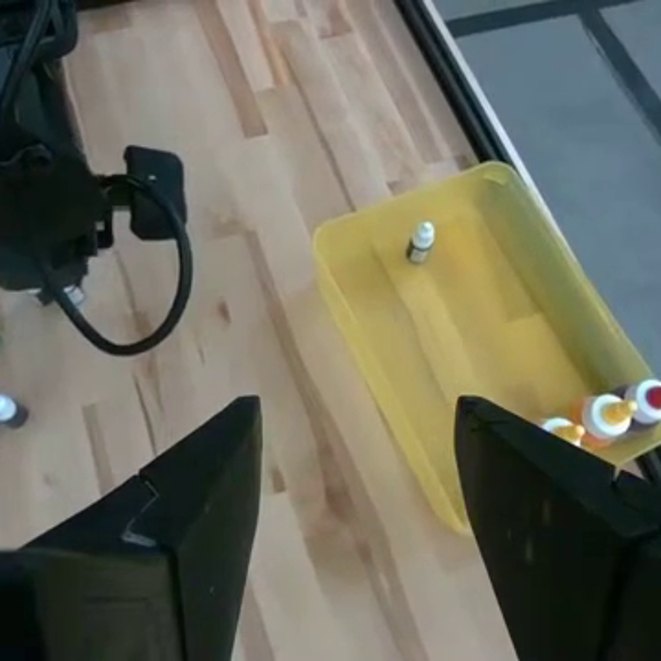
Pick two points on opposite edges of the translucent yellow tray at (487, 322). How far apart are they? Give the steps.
Physical span ~ 20.0 cm
Edges: (373, 392), (573, 258)
Span in the image = sqrt((573 - 373)**2 + (392 - 258)**2) = 241 px
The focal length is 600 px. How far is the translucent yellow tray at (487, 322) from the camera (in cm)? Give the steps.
Distance = focal length * physical span / span in the image = 600 * 20.0 / 241 = 49.8 cm
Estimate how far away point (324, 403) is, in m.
0.479
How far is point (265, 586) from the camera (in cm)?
42.7
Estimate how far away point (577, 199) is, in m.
1.613
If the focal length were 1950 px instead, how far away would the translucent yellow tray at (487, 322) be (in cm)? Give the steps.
Distance = focal length * physical span / span in the image = 1950 * 20.0 / 241 = 161.8 cm
